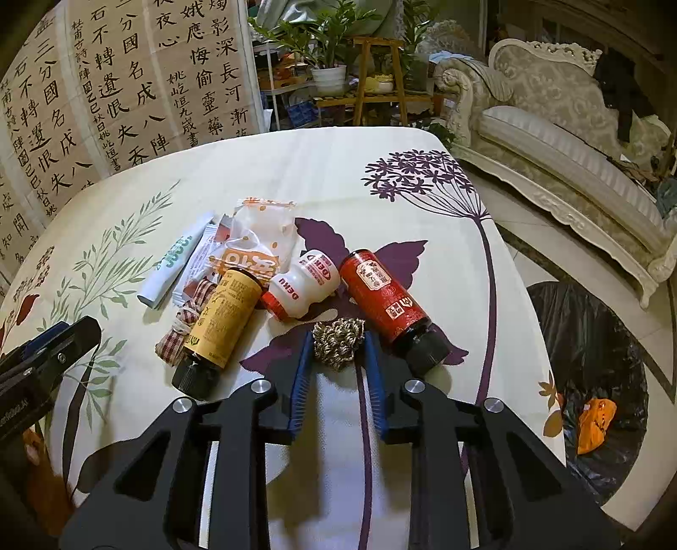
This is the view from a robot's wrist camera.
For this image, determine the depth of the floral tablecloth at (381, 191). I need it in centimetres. 21.0 cm.
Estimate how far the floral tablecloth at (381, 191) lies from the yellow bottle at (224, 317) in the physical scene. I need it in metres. 0.159 m.
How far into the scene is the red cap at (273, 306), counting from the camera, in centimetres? 12.7 cm.
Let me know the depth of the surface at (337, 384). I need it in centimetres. 11.5 cm.
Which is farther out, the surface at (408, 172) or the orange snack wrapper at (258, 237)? The surface at (408, 172).
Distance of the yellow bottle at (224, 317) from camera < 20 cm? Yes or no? Yes.
